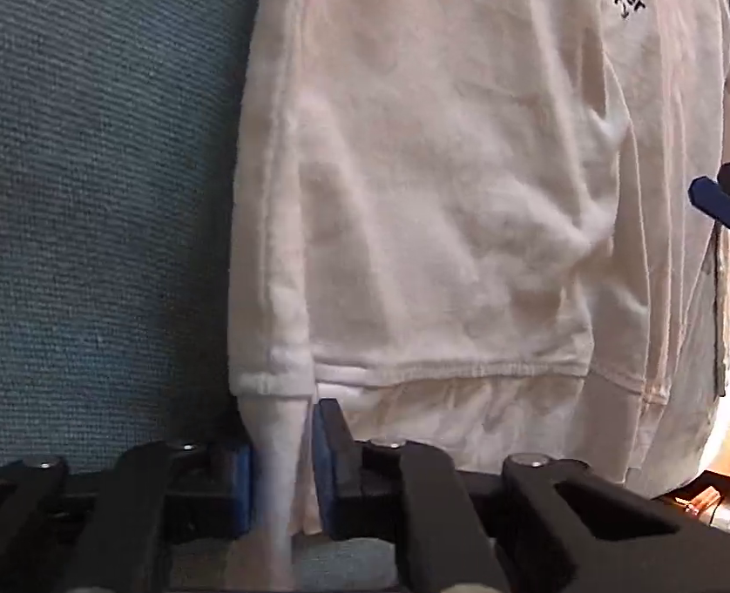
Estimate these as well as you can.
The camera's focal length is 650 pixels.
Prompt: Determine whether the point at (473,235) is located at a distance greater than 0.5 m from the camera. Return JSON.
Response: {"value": false}

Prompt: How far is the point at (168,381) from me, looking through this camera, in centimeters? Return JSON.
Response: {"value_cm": 14.4}

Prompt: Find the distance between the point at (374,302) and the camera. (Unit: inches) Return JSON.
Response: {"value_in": 6.7}

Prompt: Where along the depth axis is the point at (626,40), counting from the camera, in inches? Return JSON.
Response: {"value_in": 11.7}

